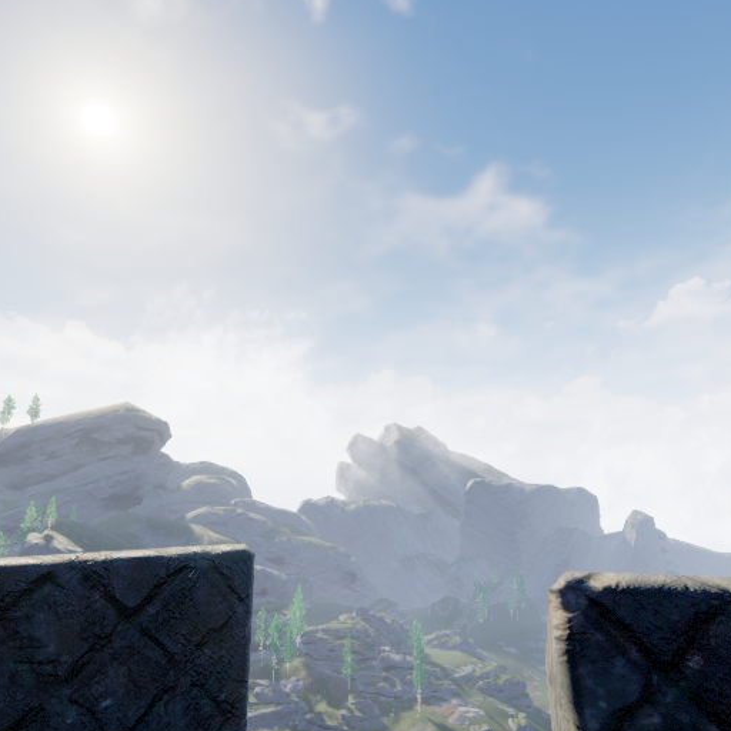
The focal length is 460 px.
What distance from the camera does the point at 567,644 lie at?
1052mm

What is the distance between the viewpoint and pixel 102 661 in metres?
1.46

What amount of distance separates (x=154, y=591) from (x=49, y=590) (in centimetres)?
31

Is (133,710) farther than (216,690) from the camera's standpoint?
No

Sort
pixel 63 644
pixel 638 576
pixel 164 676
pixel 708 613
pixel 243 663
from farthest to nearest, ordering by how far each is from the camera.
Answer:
pixel 243 663
pixel 164 676
pixel 63 644
pixel 638 576
pixel 708 613

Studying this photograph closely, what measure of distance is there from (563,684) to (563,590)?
200 mm

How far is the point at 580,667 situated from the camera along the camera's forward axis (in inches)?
40.1

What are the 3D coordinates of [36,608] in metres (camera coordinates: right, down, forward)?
(-1.02, 0.76, 1.41)

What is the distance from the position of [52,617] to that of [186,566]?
1.33 ft

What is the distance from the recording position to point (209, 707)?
5.12 feet

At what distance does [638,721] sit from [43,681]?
5.29 ft

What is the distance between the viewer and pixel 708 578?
1024 mm

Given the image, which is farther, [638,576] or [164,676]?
[164,676]

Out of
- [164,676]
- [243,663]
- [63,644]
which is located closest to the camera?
[63,644]

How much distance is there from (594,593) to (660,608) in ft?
0.42

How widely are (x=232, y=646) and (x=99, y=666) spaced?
0.42 metres

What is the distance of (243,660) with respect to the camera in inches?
65.1

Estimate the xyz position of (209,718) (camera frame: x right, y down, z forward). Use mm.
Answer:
(-532, 1204, 1552)

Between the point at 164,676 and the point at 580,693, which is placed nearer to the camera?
the point at 580,693

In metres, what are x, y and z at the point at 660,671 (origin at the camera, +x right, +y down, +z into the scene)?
(0.62, 0.65, 0.98)

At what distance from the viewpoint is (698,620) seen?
3.22 feet

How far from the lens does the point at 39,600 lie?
142 cm

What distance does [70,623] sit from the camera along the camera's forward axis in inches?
56.7
